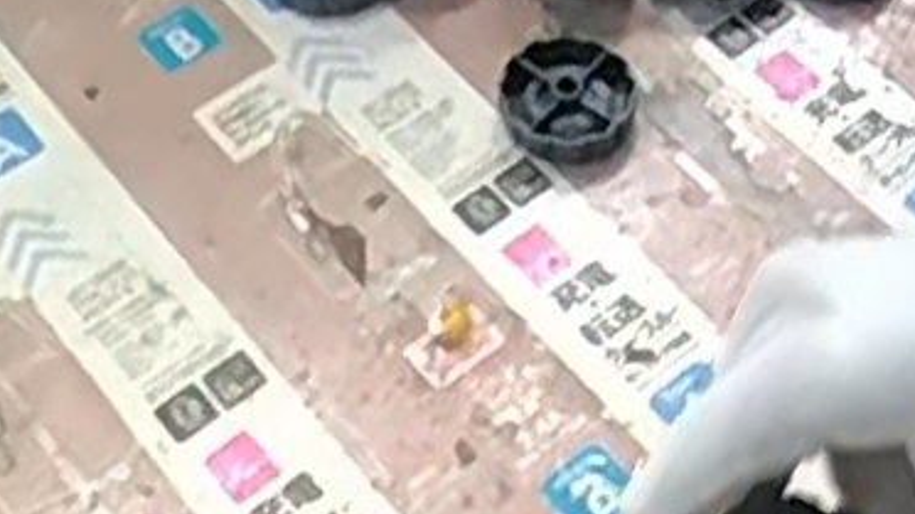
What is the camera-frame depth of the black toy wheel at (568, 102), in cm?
46.1
